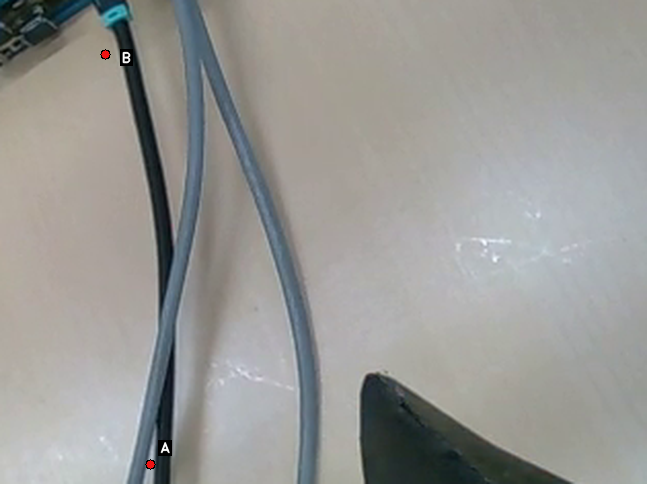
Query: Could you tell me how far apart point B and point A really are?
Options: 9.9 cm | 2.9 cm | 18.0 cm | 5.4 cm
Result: 18.0 cm
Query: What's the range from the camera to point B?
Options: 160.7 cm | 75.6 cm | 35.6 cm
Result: 35.6 cm
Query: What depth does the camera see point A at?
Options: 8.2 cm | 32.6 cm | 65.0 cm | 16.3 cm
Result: 32.6 cm
